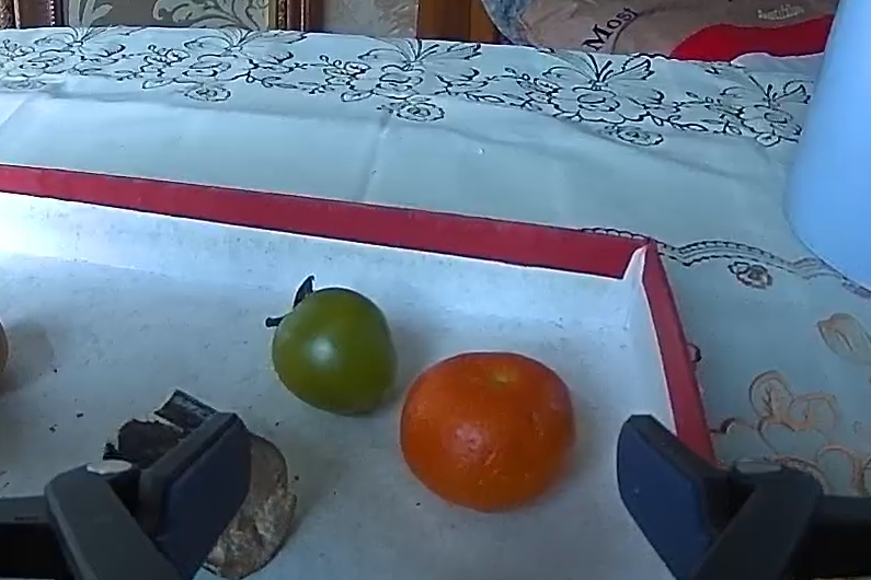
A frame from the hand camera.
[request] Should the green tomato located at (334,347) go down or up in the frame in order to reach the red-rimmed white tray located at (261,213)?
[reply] up
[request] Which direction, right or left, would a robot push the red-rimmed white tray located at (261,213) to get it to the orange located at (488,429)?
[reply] right
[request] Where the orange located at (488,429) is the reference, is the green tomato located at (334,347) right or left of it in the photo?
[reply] left
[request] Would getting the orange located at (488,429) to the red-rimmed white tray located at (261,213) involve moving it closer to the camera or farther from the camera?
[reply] farther
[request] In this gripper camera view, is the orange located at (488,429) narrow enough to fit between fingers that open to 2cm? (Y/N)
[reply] N
